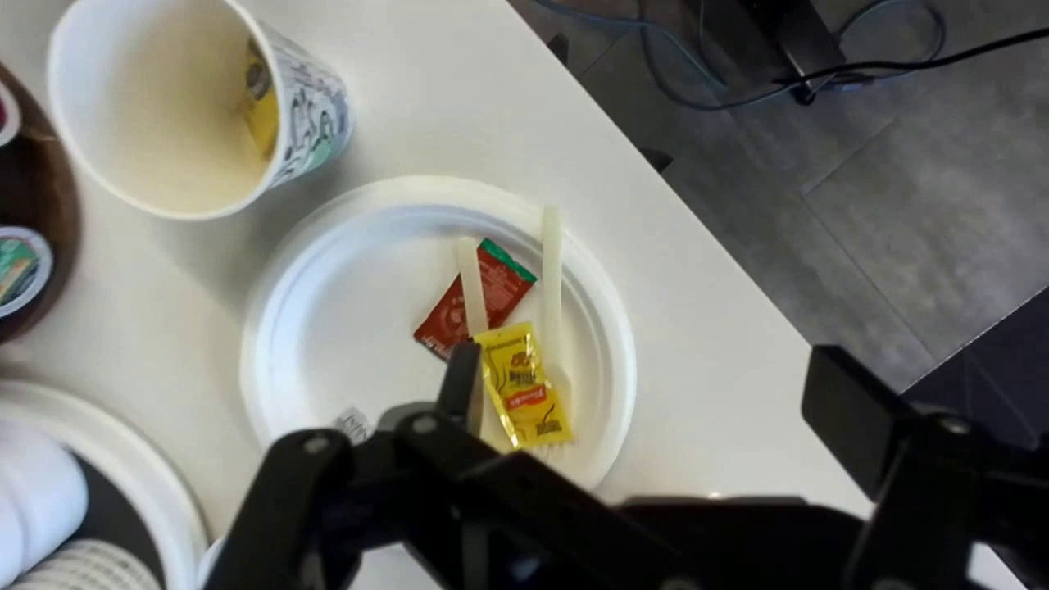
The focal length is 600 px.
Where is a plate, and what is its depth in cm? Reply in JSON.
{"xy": [88, 431], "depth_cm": 34.8}
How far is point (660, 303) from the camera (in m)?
0.343
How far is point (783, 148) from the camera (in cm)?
110.3
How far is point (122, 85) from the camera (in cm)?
23.9
